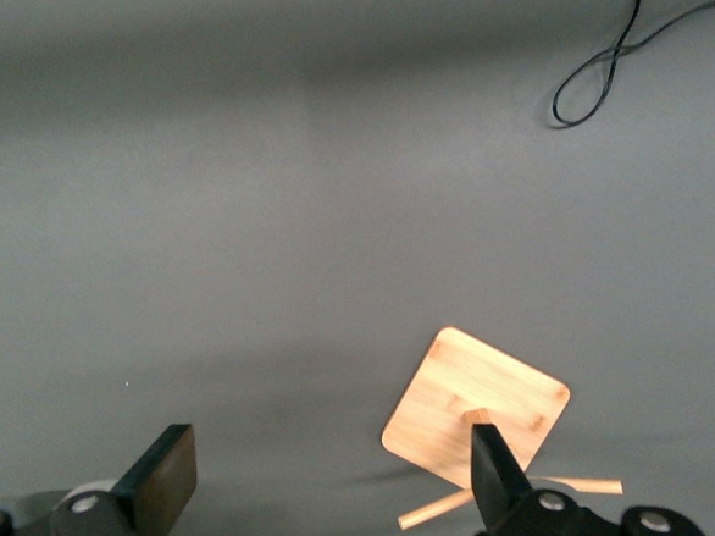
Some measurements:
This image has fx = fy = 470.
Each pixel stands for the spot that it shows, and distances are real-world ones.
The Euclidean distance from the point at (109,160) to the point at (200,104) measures 4.9 in.
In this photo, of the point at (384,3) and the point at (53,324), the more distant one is the point at (53,324).
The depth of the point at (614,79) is 18.9 in.
